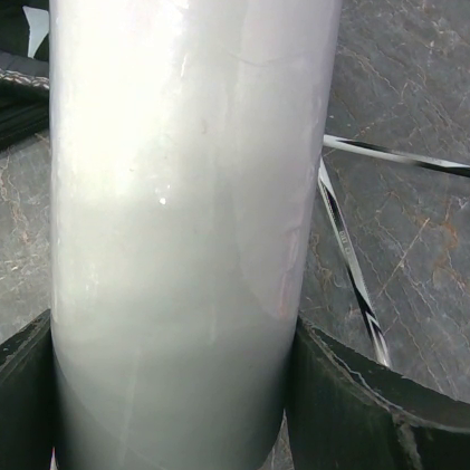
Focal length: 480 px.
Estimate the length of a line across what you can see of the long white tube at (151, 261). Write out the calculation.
Physical span ≈ 5.6 cm
Endpoints: (53, 261), (304, 261)
Span in pixels = 304 − 53 = 251 px
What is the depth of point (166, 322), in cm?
9.7
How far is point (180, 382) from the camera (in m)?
0.100
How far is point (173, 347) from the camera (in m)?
0.099
